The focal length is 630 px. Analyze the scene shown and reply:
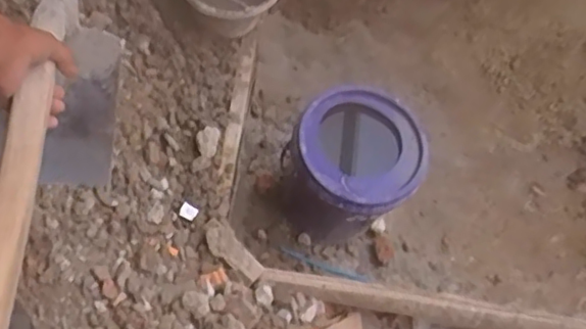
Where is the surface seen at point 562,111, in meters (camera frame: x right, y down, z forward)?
(0.767, -0.152, 1.919)

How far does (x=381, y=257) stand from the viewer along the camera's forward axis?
1679mm

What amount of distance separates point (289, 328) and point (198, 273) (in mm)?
215

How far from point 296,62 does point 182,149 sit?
2.244 feet

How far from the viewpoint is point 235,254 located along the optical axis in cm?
131.6

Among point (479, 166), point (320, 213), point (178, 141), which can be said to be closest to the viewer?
point (178, 141)

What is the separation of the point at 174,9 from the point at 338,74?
2.166 ft

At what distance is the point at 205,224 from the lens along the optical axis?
51.74 inches

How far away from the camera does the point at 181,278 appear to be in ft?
4.09

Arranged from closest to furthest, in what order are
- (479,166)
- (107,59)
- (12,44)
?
(12,44)
(107,59)
(479,166)

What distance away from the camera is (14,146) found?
1.834ft

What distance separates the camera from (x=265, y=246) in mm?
1658

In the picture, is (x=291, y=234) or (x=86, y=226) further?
(x=291, y=234)

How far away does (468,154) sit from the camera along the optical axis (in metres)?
1.85

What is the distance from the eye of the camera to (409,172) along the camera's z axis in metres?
1.46

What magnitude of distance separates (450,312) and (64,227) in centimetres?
81.7

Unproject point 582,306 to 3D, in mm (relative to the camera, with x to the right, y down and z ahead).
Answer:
(734, 362, 1721)

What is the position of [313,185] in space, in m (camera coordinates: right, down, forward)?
(0.044, 0.046, 1.412)

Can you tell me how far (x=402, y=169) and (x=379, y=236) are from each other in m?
0.30

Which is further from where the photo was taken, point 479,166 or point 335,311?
point 479,166

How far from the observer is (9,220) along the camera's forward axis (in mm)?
504

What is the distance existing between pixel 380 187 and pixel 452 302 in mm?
282

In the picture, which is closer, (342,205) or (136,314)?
(136,314)
